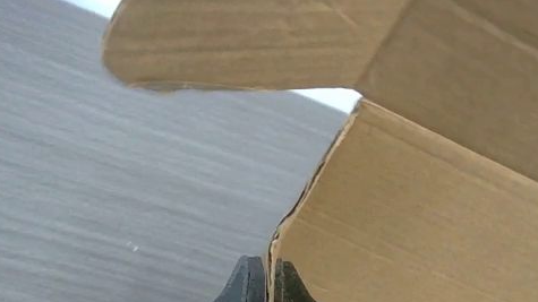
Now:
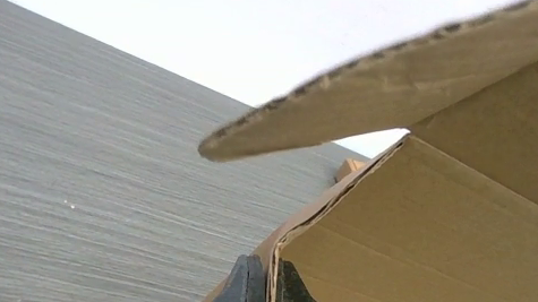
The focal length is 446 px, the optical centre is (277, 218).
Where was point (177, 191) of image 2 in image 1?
[239, 224]
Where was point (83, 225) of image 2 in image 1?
[143, 268]
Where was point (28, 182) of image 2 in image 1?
[98, 224]
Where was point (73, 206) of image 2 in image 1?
[136, 247]
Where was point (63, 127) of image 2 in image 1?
[135, 157]
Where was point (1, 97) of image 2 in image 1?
[80, 130]
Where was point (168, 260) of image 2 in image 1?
out of view
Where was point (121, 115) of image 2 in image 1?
[192, 137]
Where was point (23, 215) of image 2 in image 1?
[90, 260]
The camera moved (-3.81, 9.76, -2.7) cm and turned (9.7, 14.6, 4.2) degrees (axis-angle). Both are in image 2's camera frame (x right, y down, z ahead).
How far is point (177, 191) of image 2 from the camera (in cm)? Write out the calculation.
Same point in image 1: (239, 224)
Lens distortion: small
Without the rotation = (239, 224) rotated by (-9.7, -14.6, -4.2) degrees = (121, 311)
Parallax in y = 311 - 191 = 120 px
Pixels from centre = 311 - 218 = 93 px
Depth = (focal length · move down - pixels from centre · move ahead) / parallax = (446 · 9.76 - 93 · (-2.7)) / 120 = (4352.96 - (-251.1)) / 120 = 4604.06 / 120 = 38.4 cm
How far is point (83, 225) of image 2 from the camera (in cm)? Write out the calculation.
Same point in image 1: (143, 268)
Lens distortion: small
Without the rotation = (143, 268) rotated by (-9.7, -14.6, -4.2) degrees = (5, 374)
Parallax in y = 374 - 225 = 149 px
Pixels from centre = 374 - 218 = 156 px
Depth = (focal length · move down - pixels from centre · move ahead) / parallax = (446 · 9.76 - 156 · (-2.7)) / 149 = (4352.96 - (-421.2)) / 149 = 4774.16 / 149 = 32.0 cm
